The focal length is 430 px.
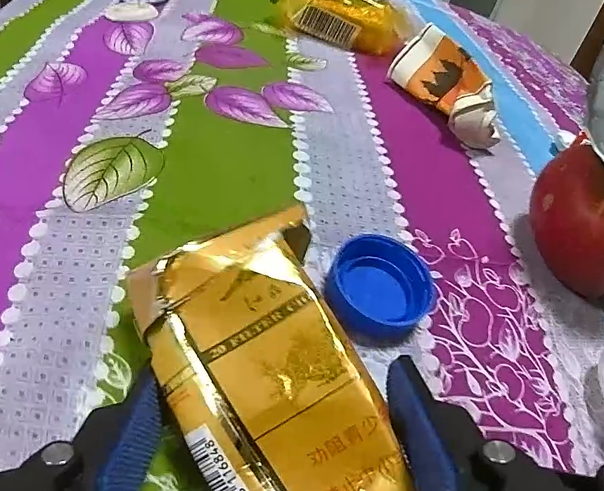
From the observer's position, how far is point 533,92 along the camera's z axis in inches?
15.17

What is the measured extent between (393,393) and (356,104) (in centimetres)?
18.6

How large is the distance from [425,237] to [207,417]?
12.7cm

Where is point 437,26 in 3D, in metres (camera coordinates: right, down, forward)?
(0.159, -0.255, 0.439)

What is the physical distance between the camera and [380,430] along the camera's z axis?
9.0 centimetres

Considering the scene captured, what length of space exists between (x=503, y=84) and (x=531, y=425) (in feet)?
1.12

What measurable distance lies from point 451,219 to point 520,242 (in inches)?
1.71

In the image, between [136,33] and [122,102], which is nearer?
[122,102]

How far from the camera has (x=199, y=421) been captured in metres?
0.09

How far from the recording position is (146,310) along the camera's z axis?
10.2 cm

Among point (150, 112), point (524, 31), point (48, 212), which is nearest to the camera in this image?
point (48, 212)

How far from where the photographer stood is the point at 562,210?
0.17 meters

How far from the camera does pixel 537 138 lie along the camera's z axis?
30.0 cm

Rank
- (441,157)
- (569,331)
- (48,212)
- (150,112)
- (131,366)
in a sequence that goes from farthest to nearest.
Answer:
(441,157), (150,112), (569,331), (48,212), (131,366)

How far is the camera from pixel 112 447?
0.07m

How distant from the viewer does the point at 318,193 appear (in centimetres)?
18.3

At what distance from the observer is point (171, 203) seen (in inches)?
6.27

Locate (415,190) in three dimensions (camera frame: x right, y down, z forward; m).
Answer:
(0.055, -0.027, 0.203)

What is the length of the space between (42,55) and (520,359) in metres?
0.30

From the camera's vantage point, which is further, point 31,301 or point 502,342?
point 502,342

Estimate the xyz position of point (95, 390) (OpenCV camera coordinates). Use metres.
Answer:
(-0.058, 0.041, 0.107)

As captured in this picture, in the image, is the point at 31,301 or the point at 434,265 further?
the point at 434,265

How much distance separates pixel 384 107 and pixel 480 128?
0.06m
